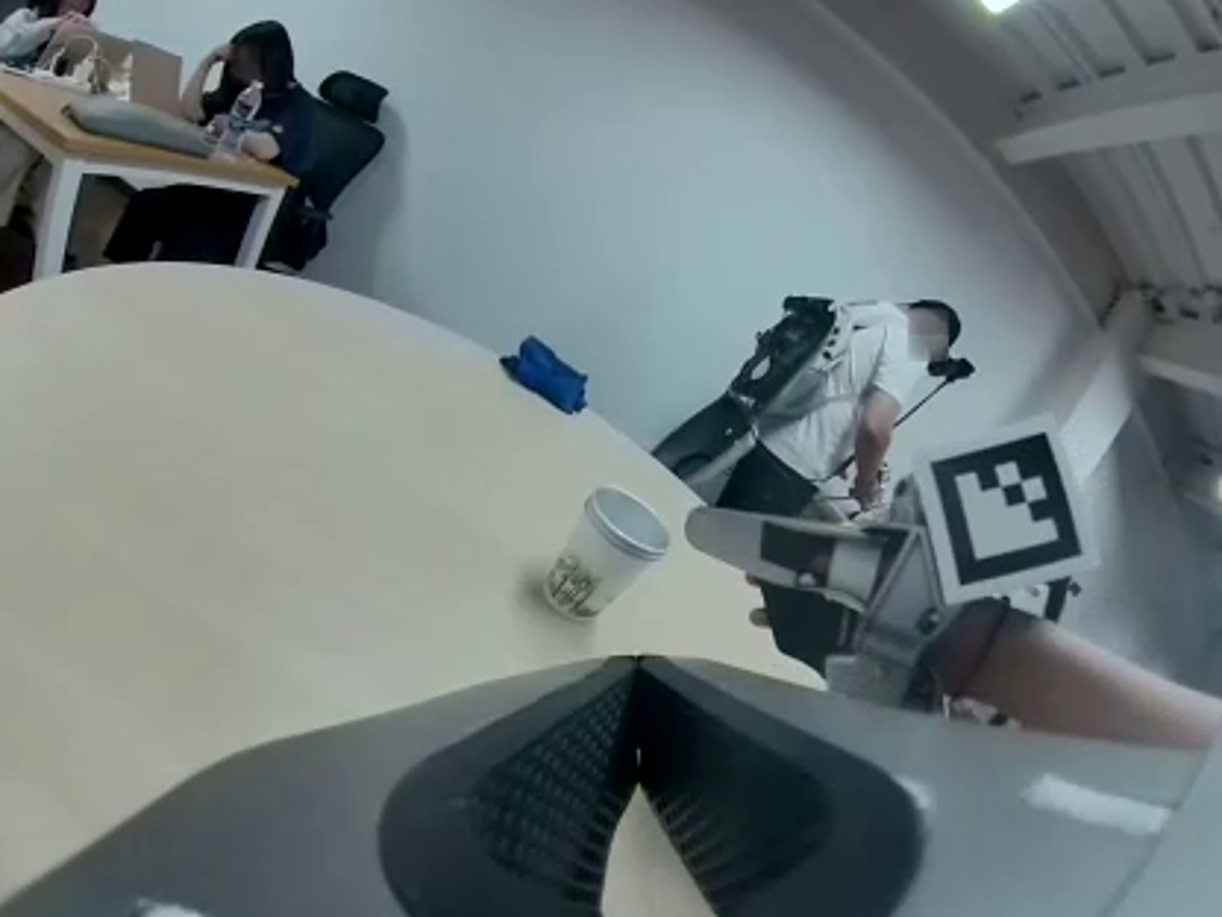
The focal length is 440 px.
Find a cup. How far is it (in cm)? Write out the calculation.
Location: (597, 556)
Edges: (574, 530), (630, 586)
Apparent size = √((630 − 574)² + (586 − 530)²) = 79 px
Actual size ≈ 5.9 cm
Distance from the camera = focal length × actual size ÷ apparent size = 440 × 5.9 ÷ 79 = 32.9 cm
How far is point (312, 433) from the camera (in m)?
0.310
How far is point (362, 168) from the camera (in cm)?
141.6
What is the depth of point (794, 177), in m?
1.585
